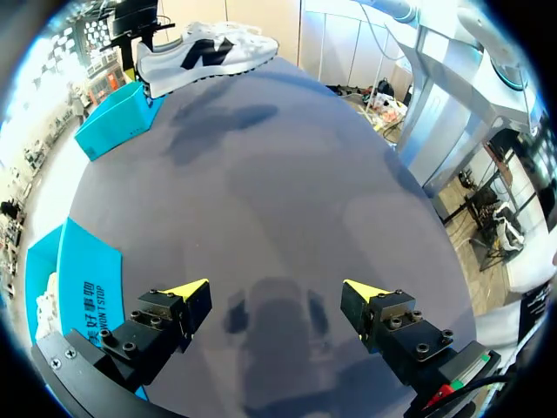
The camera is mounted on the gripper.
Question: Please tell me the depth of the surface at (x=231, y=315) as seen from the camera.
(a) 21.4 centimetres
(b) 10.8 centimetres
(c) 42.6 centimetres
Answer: (a) 21.4 centimetres

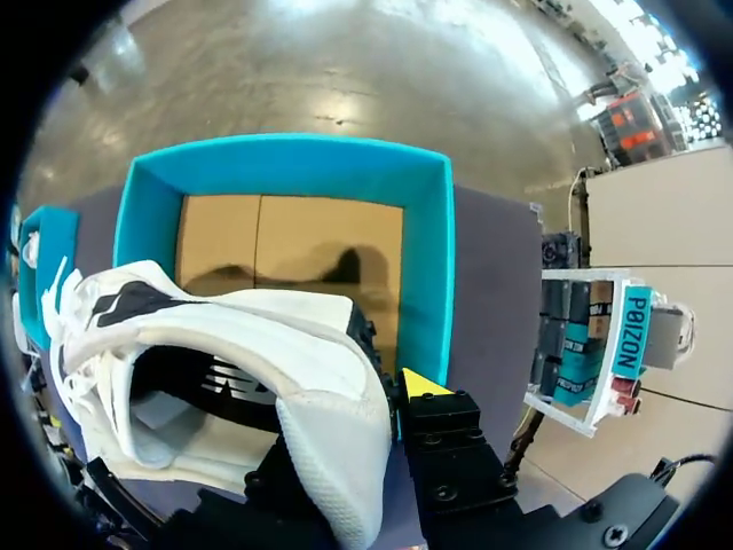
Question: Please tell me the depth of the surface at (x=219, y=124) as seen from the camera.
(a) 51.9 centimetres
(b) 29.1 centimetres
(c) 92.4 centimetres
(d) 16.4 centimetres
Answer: (c) 92.4 centimetres

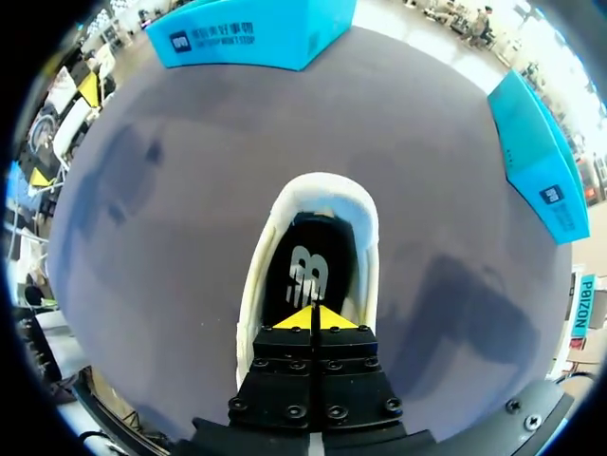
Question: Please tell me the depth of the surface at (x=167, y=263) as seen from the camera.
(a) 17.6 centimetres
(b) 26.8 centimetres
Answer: (a) 17.6 centimetres

